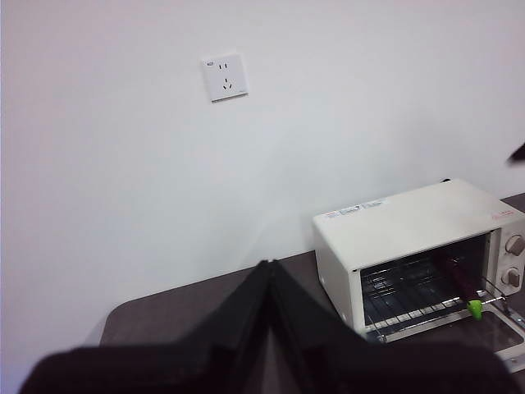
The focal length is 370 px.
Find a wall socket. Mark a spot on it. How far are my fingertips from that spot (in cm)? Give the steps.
Where the fingertips would meet: at (271, 287), depth ≈ 12.3 cm
Wall socket: at (225, 77), depth ≈ 83.1 cm
Forward = object depth - fingertip depth = 83.1 - 12.3 = 70.8 cm
Right of the fingertips ≈ -9.8 cm
Down from the fingertips ≈ -29.7 cm
Total distance = √(forward² + right² + down²) = √(70.8² + (-9.8)² + (-29.7)²) = 77.4 cm
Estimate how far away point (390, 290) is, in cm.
79.3
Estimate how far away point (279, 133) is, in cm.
90.8
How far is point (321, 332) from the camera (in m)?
0.08
